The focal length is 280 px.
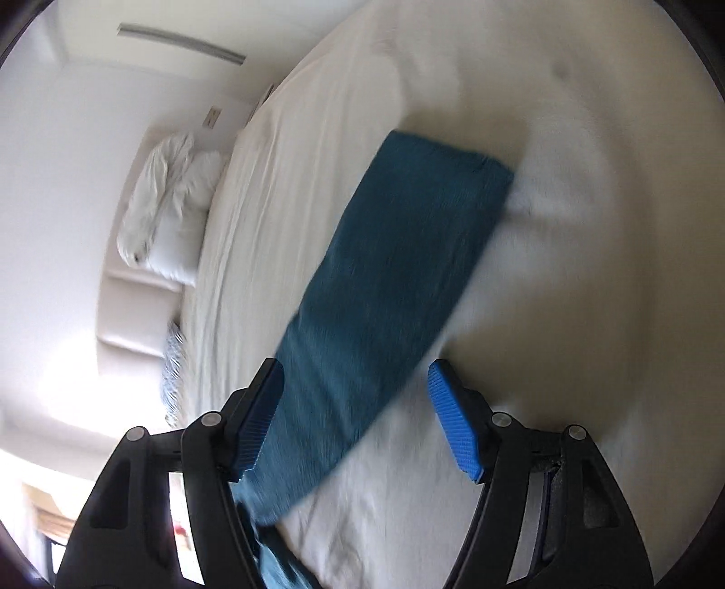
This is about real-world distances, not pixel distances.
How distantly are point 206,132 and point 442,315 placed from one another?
2.064 m

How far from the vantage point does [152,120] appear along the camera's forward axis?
1.295m

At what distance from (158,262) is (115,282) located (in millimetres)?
845

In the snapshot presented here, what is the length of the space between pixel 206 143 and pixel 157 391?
1852 millimetres

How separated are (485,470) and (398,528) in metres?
0.117

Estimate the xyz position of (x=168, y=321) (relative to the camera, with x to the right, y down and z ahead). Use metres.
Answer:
(-1.305, 0.174, 1.681)

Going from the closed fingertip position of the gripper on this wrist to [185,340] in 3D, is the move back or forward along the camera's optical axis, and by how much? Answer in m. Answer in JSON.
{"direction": "forward", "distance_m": 1.273}

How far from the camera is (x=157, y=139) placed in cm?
136.2

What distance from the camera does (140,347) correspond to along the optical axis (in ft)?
5.249

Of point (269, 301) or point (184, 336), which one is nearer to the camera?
point (269, 301)

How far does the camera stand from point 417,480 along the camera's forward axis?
13.0cm

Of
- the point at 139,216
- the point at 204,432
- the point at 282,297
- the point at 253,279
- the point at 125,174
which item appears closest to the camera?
the point at 204,432

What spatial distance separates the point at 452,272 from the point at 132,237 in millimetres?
1355

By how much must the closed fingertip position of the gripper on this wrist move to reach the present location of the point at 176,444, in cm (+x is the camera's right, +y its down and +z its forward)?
(-5.7, 1.0, -6.1)

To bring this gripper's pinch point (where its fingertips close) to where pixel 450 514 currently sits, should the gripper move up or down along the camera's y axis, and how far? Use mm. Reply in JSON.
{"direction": "down", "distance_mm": 75}

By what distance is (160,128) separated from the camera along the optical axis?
1.347 metres

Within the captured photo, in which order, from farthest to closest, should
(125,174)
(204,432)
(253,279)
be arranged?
(125,174), (253,279), (204,432)

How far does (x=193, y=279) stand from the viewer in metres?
1.197

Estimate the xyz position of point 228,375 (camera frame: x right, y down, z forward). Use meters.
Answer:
(-0.222, 0.138, 0.453)

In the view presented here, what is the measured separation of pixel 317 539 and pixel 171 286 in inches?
76.03

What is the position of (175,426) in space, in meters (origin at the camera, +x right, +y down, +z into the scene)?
(-1.271, 0.921, 1.571)

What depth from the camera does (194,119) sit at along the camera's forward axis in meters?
1.442

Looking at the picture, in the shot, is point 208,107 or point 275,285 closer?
point 275,285

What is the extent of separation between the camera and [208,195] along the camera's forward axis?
1.119 meters

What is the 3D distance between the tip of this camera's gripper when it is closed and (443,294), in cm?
6.5

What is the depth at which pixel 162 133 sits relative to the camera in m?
1.367

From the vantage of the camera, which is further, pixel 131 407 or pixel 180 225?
pixel 131 407
